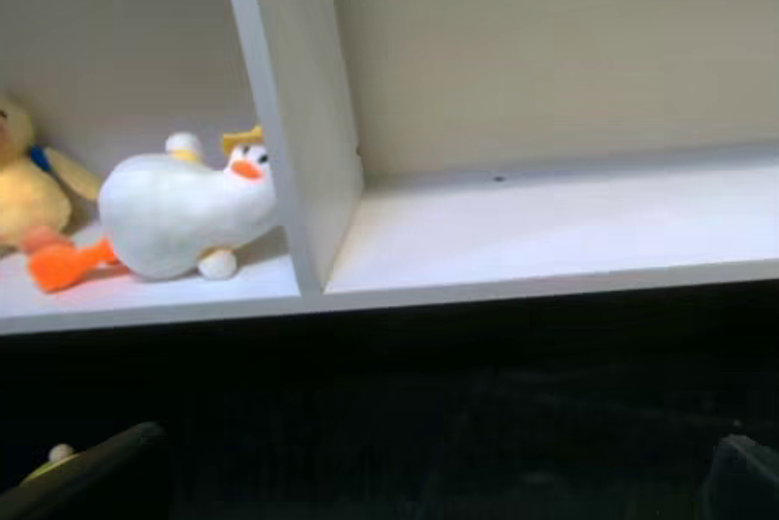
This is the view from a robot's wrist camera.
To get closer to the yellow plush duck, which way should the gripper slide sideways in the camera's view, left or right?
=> Left
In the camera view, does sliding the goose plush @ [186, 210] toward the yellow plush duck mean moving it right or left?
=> Left
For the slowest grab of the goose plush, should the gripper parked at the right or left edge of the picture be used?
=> Right
